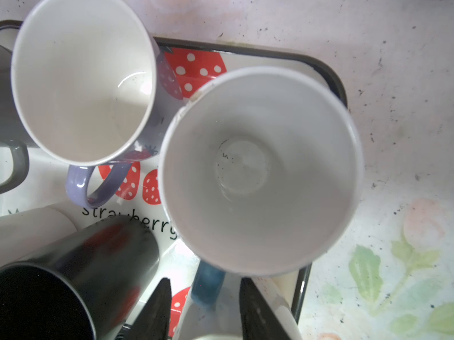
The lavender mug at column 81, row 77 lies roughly 162mm from the fingertips.
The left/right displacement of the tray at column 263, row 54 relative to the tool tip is 50mm to the right.
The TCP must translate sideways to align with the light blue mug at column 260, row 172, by 51mm to the right.
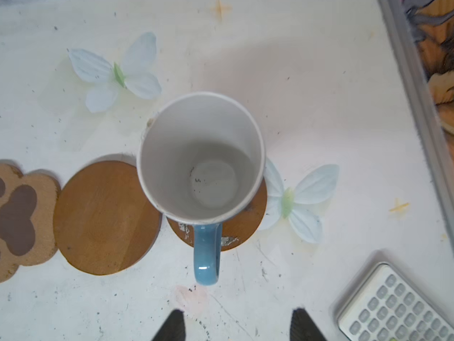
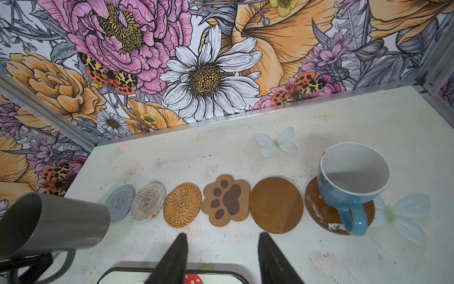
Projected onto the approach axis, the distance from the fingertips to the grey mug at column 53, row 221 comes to 102mm.
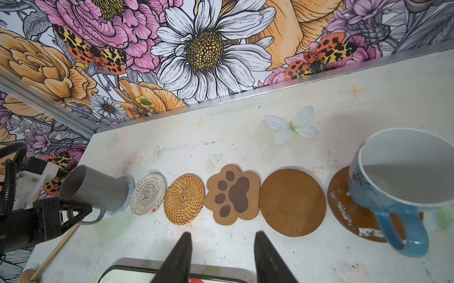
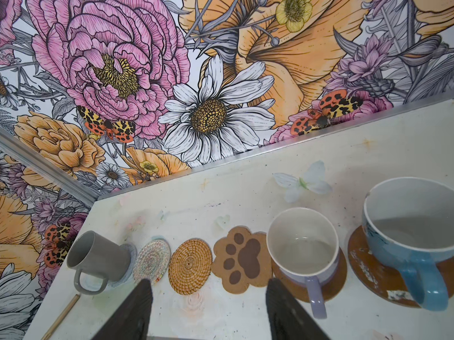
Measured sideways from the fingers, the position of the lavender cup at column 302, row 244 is 161mm to the right.
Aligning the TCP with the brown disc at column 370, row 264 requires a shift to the right.
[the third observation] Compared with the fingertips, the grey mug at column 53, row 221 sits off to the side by 240mm to the left.
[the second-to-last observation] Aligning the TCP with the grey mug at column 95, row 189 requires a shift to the left.
